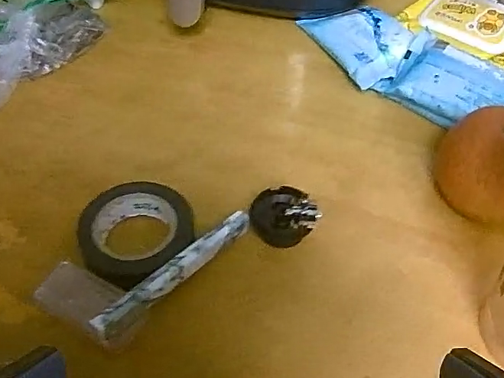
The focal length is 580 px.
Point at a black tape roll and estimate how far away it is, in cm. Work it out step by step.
Location: (124, 202)
Edges: (85, 265), (178, 193)
Size in the image = sqrt((178 - 85)^2 + (265 - 193)^2) = 118 px
True size: about 7.5 cm
Distance = focal length * true size / size in the image = 580 * 7.5 / 118 = 36.9 cm
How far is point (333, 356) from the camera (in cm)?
31.3
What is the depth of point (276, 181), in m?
0.399
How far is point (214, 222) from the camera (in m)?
0.374
